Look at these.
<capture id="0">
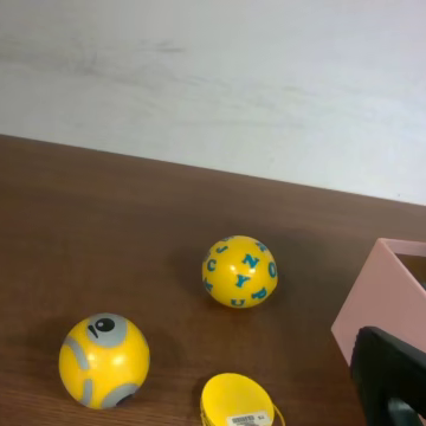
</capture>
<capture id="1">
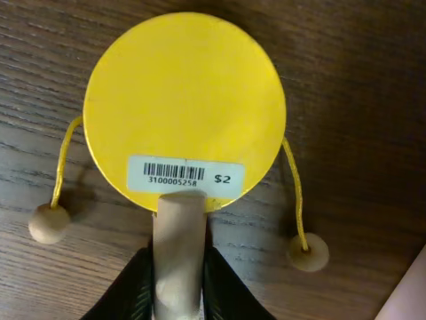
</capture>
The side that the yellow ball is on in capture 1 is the left.
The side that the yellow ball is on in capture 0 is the left.
